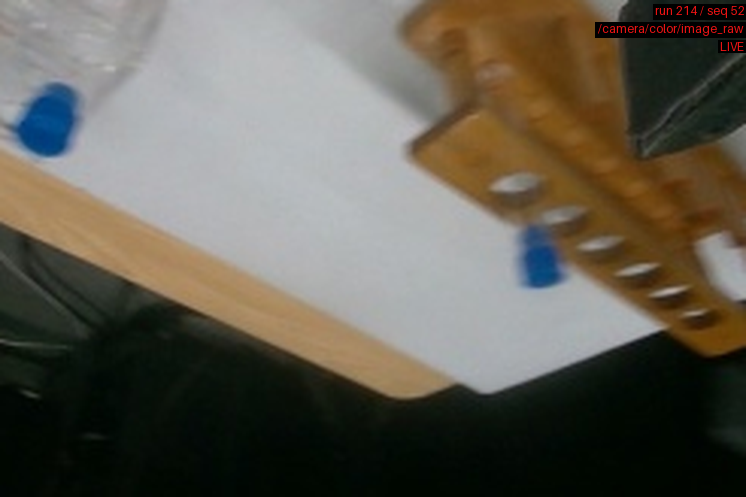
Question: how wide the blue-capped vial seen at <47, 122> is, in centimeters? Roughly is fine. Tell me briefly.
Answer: About 2 centimetres.

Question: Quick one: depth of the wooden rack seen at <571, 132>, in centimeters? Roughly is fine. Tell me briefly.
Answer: 33 centimetres.

